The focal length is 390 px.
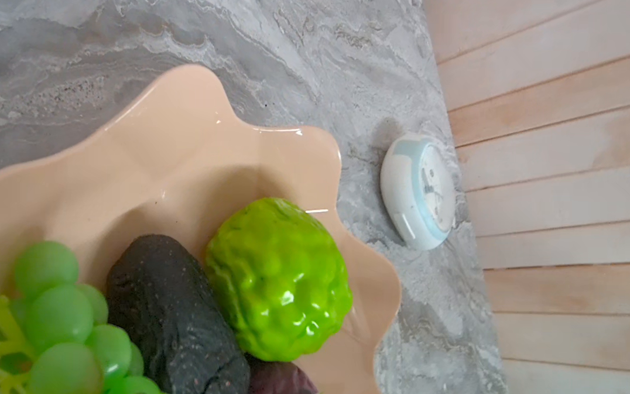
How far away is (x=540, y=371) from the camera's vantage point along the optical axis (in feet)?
2.273

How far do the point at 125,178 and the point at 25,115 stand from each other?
0.060m

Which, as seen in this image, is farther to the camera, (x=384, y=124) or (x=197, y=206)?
(x=384, y=124)

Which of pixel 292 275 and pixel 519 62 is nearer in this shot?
pixel 292 275

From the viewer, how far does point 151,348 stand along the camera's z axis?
13.7 cm

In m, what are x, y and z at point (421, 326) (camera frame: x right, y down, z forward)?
(0.101, 0.124, 0.442)

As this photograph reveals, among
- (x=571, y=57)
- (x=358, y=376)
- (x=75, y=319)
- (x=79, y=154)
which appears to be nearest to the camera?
(x=75, y=319)

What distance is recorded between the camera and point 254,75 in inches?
11.16

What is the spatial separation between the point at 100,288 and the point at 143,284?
0.081 ft

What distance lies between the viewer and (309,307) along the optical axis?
0.170 meters

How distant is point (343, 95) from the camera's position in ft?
1.255

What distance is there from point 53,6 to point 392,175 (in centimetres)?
30.6

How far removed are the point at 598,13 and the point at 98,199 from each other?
0.625 metres

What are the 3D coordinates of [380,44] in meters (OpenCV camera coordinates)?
(0.066, -0.159, 0.464)

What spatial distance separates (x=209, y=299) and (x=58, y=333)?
7.5 centimetres

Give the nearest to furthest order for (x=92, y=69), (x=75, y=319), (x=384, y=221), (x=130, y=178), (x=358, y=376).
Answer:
(x=75, y=319)
(x=130, y=178)
(x=92, y=69)
(x=358, y=376)
(x=384, y=221)

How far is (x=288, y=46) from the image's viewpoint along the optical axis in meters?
0.324

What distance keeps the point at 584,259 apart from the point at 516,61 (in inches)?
10.47

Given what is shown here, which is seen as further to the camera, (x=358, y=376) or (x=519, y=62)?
(x=519, y=62)

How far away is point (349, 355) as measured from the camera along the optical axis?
0.827 feet

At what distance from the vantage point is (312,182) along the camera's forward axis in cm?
21.7

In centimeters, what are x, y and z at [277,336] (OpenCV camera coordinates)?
(-1.8, 5.5, 16.9)

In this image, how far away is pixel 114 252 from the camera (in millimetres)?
156
